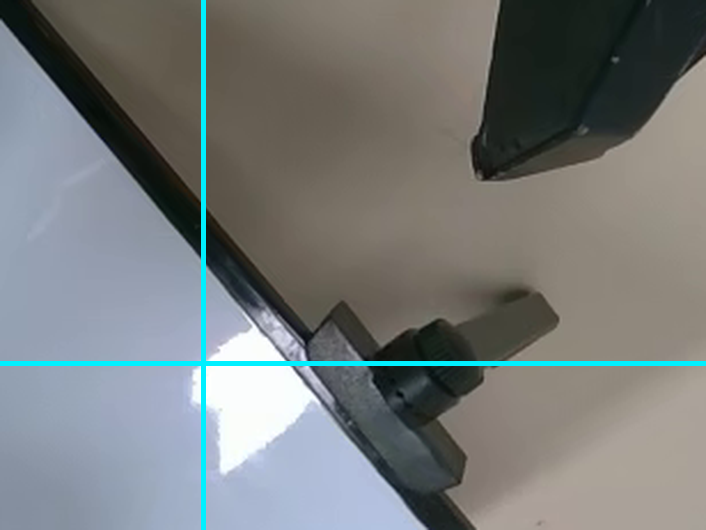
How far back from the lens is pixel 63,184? 13 centimeters
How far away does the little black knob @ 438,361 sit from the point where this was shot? 13 centimeters
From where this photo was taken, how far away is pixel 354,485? 14 centimeters
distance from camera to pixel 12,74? 13 centimeters
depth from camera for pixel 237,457 14 centimeters
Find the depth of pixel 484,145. 11 centimeters
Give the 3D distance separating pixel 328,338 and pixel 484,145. 4 centimeters
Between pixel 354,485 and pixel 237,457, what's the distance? 2 centimeters
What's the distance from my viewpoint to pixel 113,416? 14 centimeters
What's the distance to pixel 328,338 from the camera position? 13 centimeters
